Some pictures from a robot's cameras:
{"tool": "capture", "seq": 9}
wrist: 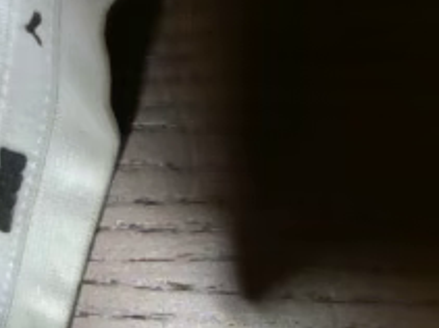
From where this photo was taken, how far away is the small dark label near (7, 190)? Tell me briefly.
Maybe 107 millimetres.
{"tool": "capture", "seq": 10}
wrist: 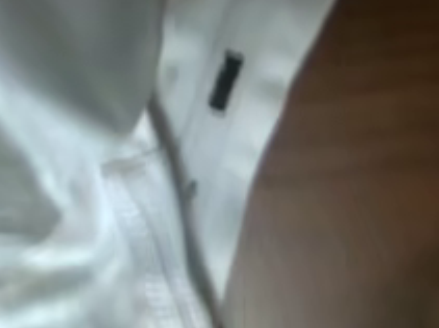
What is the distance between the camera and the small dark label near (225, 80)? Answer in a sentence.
The small dark label near (225, 80) sits about 165 millimetres away.
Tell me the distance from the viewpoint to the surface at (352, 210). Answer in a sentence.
Its depth is about 177 millimetres.
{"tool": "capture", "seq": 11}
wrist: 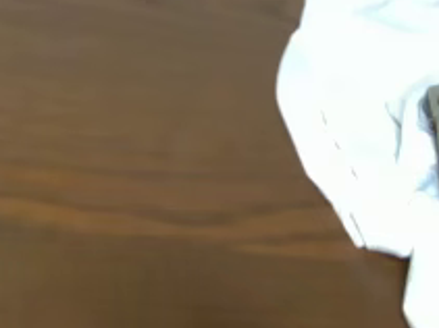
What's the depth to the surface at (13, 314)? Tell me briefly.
Maybe 274 millimetres.
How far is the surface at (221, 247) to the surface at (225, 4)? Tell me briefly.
Around 262 millimetres, point to point.
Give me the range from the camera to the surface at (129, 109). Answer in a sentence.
I'd estimate 404 millimetres.
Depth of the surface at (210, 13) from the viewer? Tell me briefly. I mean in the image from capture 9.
Maybe 100 millimetres.
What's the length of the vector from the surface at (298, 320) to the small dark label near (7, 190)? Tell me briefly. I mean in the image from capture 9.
Around 52 millimetres, point to point.
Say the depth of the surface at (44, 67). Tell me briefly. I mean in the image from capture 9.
101 millimetres, roughly.
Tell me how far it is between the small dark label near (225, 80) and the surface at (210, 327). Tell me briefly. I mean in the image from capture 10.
Close to 67 millimetres.
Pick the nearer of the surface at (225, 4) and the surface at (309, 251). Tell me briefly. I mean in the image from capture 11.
the surface at (309, 251)
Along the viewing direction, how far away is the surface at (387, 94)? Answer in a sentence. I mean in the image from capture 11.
Its depth is about 448 millimetres.
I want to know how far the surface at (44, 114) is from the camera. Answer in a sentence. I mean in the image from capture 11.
The camera is 385 millimetres from the surface at (44, 114).
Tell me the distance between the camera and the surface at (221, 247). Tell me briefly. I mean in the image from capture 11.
Roughly 325 millimetres from the viewpoint.
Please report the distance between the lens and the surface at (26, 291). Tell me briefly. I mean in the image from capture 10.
175 millimetres, roughly.
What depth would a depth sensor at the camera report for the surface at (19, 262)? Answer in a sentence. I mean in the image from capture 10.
The depth is 173 millimetres.
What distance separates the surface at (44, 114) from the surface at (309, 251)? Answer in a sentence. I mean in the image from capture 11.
They're about 168 millimetres apart.
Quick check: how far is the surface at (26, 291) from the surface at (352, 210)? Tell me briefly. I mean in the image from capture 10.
Somewhere around 89 millimetres.
